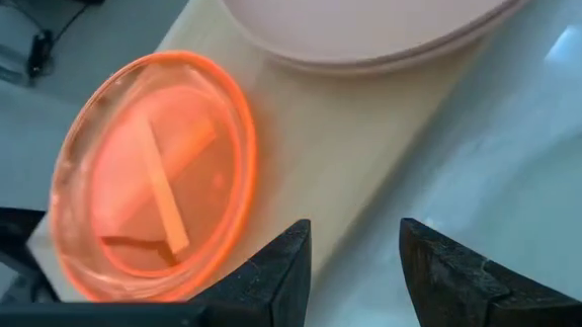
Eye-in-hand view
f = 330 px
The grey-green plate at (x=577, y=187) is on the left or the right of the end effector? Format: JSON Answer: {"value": "right"}
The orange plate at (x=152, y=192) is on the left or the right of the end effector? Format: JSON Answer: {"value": "left"}
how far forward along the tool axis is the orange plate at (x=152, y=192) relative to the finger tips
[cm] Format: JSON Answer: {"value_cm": 10.2}
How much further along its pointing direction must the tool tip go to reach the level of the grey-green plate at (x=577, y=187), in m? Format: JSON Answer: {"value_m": 0.056}
